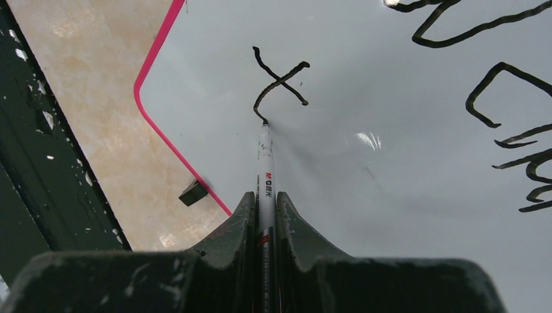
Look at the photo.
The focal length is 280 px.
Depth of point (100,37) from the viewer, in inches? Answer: 10.2 in.
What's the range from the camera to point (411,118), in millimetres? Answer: 135 mm.
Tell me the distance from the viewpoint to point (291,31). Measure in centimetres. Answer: 14.0 cm.
